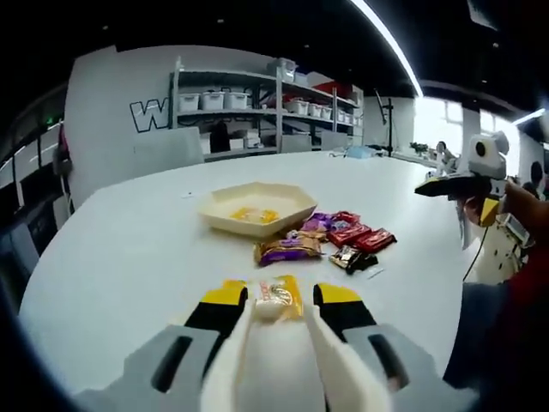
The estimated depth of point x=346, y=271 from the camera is 18.8 cm.
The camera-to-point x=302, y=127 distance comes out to 351.0 cm.
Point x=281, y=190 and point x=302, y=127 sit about 353.6 cm from each other.
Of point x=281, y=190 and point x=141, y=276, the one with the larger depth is point x=281, y=190.
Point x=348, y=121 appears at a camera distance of 367.5 cm.
